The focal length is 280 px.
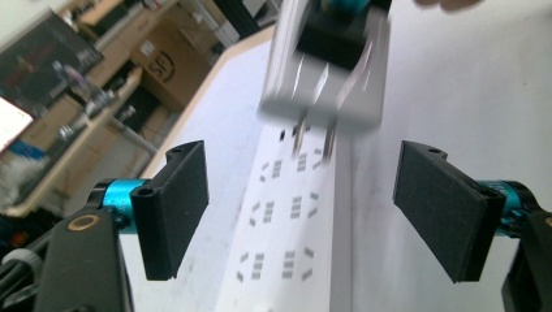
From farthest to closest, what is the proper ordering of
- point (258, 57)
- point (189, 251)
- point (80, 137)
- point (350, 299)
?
point (80, 137), point (258, 57), point (189, 251), point (350, 299)

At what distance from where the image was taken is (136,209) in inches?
2.77

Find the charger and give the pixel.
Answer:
[326,72]

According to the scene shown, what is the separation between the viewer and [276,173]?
9.63 inches

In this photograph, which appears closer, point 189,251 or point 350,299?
point 350,299

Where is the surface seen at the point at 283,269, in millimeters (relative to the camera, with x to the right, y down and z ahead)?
(4, 73, 181)

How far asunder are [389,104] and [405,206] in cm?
17.5

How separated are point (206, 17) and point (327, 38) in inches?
112.00

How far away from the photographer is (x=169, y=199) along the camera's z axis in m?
0.08

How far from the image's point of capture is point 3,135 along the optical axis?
141.7cm

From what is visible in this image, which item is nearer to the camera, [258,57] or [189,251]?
[189,251]

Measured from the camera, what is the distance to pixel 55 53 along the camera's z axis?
165.0 centimetres

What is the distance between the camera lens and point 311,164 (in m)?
0.23

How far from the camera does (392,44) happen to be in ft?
1.04

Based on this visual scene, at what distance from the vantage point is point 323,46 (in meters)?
0.14

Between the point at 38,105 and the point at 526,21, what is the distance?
2060 millimetres

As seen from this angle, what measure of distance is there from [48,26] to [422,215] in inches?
86.68

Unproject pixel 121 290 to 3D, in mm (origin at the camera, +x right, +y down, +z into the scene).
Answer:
(-26, 22, 46)
